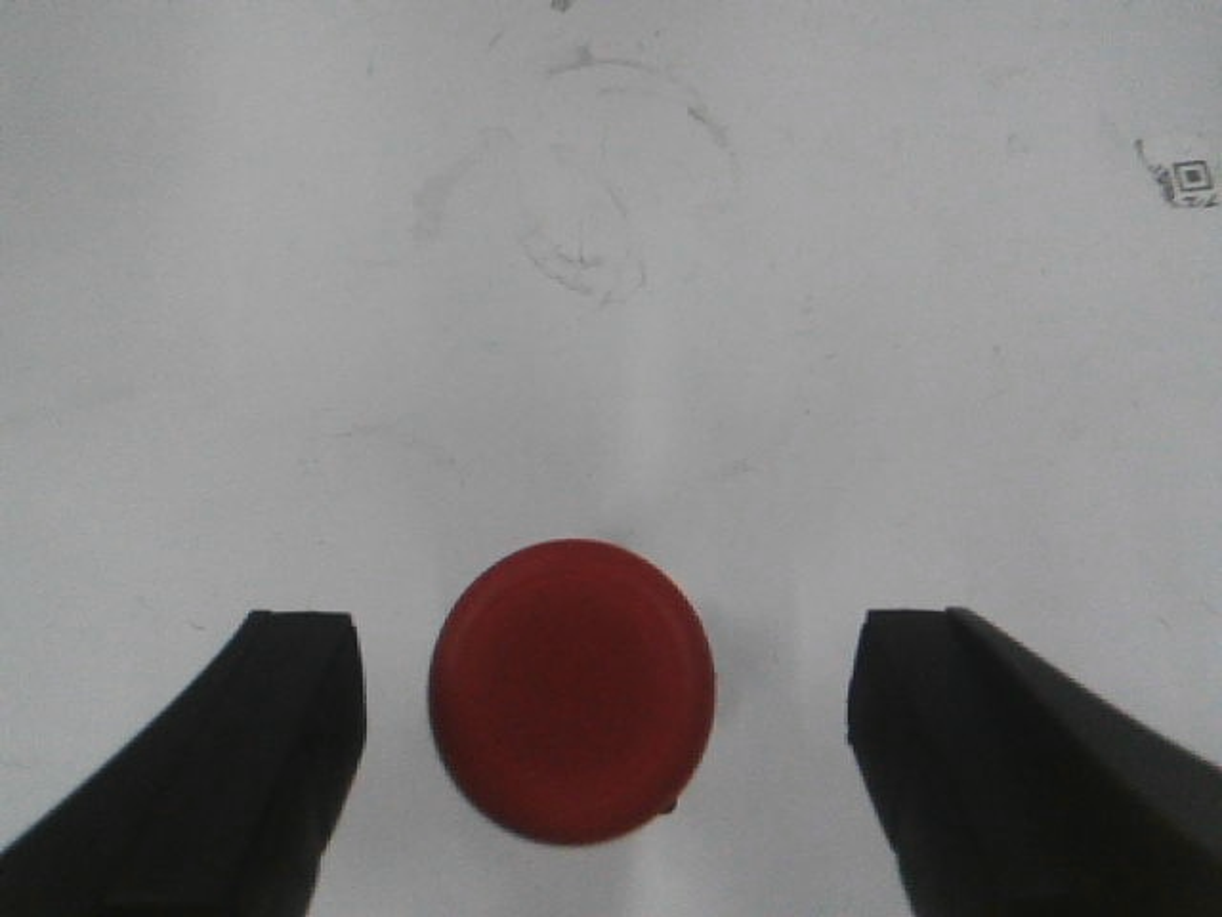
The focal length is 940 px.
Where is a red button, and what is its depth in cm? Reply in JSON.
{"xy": [575, 690], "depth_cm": 14.9}
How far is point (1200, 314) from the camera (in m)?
0.217
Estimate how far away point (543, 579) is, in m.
0.146
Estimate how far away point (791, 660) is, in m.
0.196
